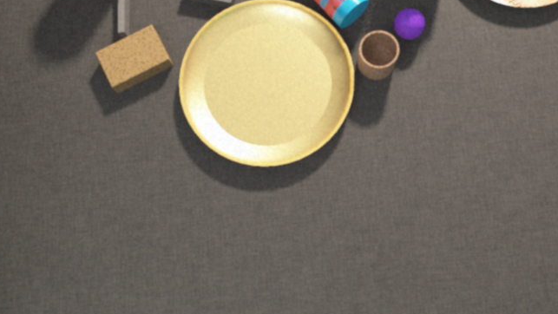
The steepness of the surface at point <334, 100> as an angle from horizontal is 21 degrees.
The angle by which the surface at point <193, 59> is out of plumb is 62 degrees.
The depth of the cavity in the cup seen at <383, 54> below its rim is 1.6 in.
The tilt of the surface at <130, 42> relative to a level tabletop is 0 degrees.
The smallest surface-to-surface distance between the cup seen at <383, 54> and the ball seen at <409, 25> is 0.7 in.
